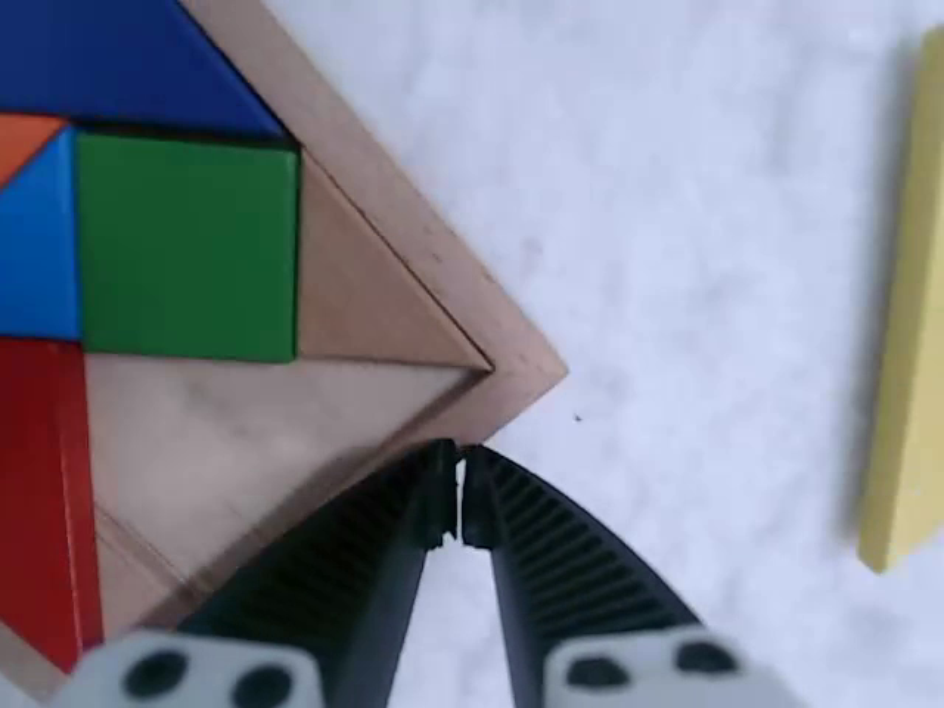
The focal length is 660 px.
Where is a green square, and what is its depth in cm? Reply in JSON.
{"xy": [188, 224], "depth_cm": 11.6}
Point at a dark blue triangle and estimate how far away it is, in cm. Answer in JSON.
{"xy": [83, 59], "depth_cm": 11.1}
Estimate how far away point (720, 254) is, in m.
0.121
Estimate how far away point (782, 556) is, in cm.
13.5
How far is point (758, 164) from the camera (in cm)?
11.8
